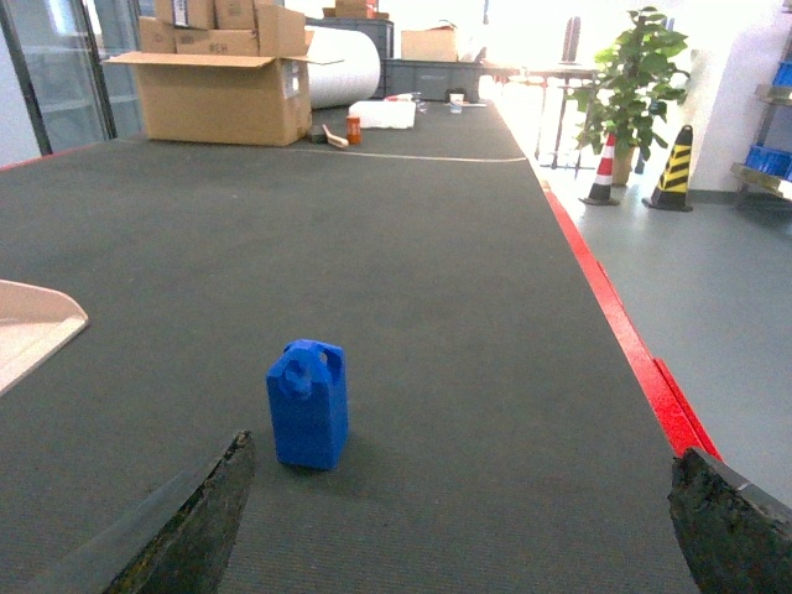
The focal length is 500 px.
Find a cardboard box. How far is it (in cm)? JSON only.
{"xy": [157, 40], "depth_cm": 144.2}
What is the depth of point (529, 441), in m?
0.40
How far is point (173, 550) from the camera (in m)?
0.07
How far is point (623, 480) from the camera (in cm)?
36.6
